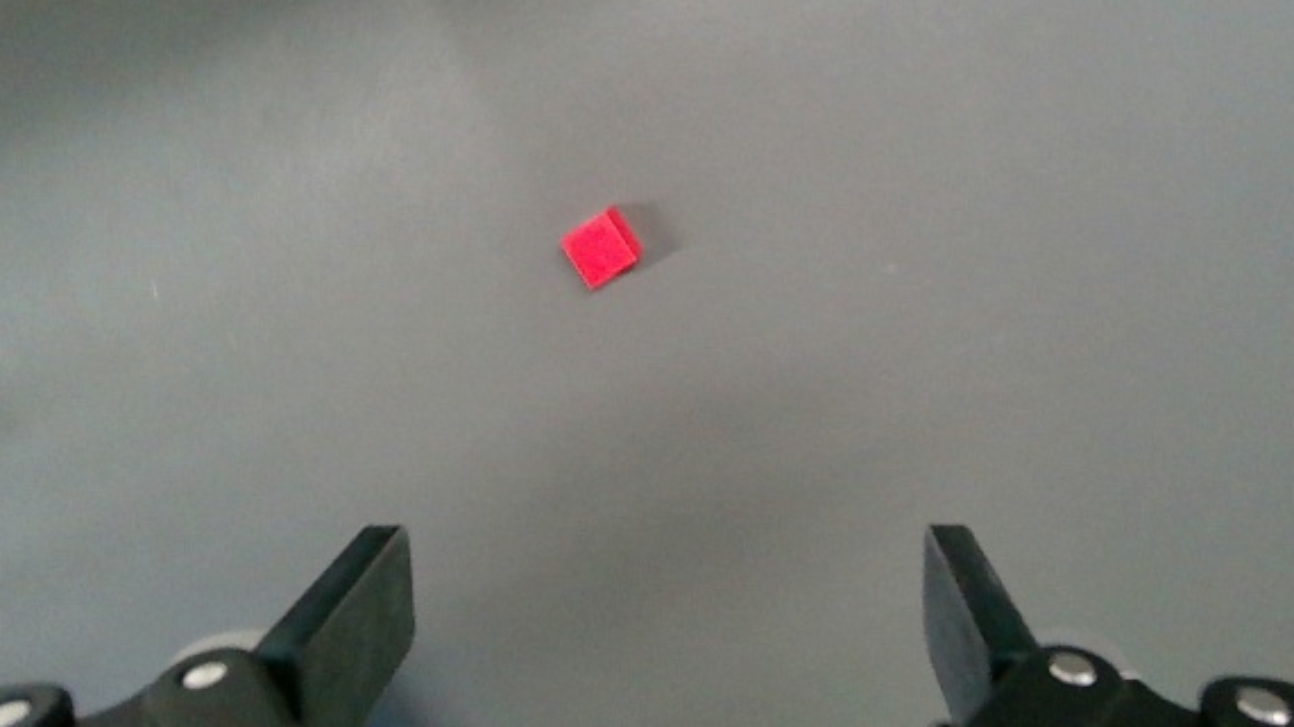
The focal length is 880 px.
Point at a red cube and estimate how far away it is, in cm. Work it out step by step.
Pixel: (603, 247)
Edges: (575, 265), (630, 230)
Size in the image = √((630 − 575)² + (265 − 230)²) = 65 px
Physical size ≈ 4.1 cm
Depth = focal length × physical size ÷ size in the image = 880 × 4.1 ÷ 65 = 55.5 cm
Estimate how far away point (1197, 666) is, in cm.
62.6
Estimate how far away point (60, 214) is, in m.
0.60
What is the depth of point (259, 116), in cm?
57.9
